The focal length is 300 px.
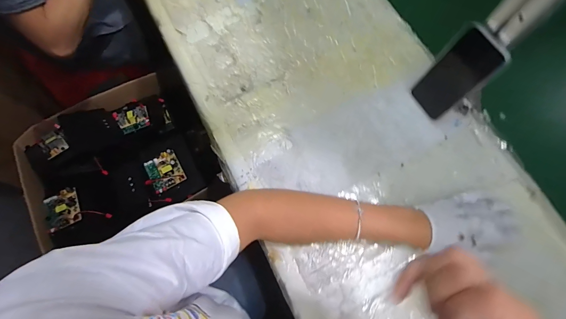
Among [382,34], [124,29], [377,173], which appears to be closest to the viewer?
[377,173]

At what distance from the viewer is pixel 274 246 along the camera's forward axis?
0.449 meters

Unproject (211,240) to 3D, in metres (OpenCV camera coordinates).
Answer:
(-0.078, 0.088, 0.328)

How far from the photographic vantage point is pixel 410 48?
1.791 ft

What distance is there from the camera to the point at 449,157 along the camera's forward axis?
1.577ft

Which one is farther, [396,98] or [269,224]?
[396,98]

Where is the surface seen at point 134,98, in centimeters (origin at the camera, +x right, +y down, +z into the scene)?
(-48.3, -19.7, 98.6)

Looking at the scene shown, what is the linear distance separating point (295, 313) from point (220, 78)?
0.402m

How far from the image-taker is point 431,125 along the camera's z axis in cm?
50.4

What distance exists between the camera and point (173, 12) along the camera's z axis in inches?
23.22

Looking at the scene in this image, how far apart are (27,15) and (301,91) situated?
1.810ft

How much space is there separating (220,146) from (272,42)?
22.2 cm

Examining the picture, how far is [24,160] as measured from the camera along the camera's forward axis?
2.933 ft

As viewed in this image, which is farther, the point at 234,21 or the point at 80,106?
the point at 80,106

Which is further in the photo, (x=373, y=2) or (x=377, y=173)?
(x=373, y=2)

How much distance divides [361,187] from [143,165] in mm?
648

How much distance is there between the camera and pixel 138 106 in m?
0.975

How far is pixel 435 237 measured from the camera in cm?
40.9

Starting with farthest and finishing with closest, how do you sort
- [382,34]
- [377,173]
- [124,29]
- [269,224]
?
1. [124,29]
2. [382,34]
3. [377,173]
4. [269,224]

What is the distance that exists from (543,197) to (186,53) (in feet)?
2.095

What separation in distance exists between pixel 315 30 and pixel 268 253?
1.344ft

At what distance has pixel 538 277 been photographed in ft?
1.359

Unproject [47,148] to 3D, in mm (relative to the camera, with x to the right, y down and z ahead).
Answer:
(-670, -31, 860)
